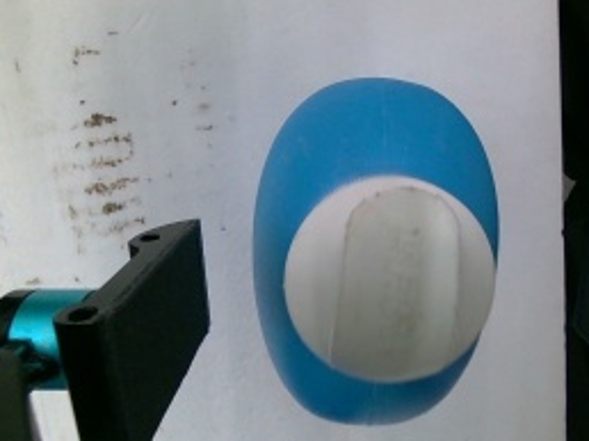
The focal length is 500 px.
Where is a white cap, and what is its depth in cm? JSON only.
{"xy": [391, 257], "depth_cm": 6.7}
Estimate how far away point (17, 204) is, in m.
0.26
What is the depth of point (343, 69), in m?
0.25
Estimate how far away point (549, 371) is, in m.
0.28
